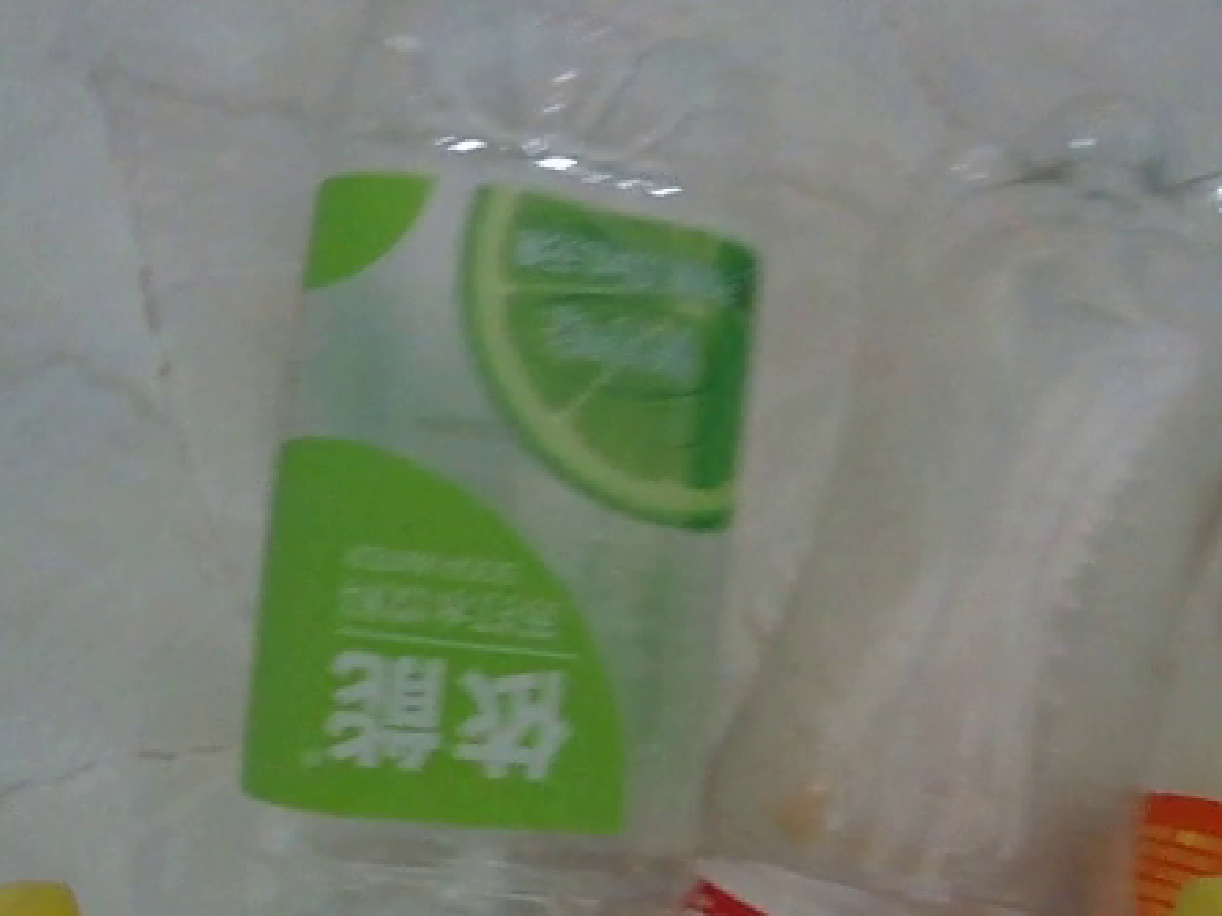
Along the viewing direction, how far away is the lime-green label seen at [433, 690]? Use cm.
It's about 11.9 centimeters away.
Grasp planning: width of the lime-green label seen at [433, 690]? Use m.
Around 0.038 meters across.
